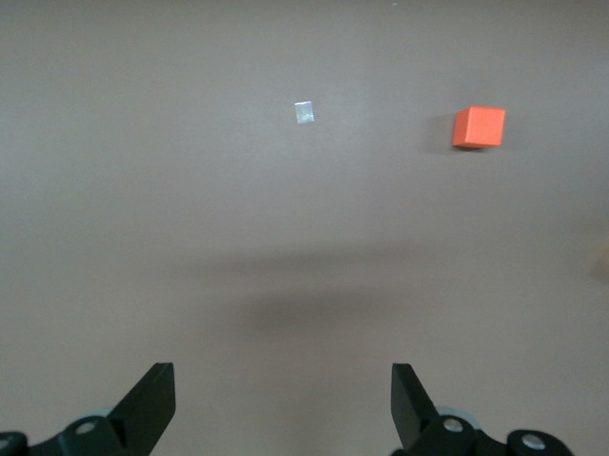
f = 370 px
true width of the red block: 62 mm
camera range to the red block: 490 mm
